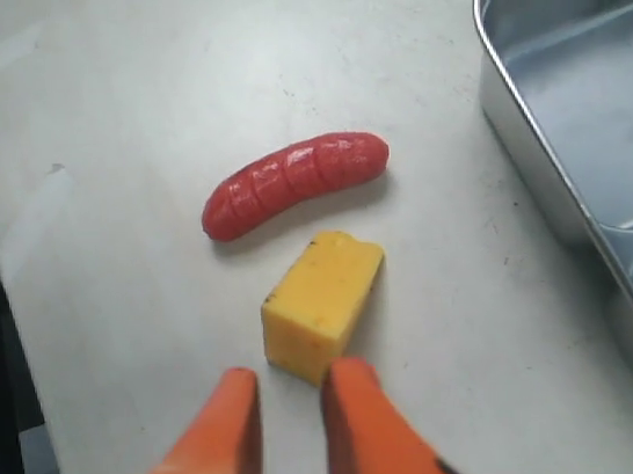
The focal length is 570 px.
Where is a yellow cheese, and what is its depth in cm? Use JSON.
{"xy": [322, 305], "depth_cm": 23.2}
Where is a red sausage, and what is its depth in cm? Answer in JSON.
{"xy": [295, 183], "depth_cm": 27.5}
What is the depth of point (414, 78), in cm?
30.4
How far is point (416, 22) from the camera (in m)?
0.315
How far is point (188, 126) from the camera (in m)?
0.319
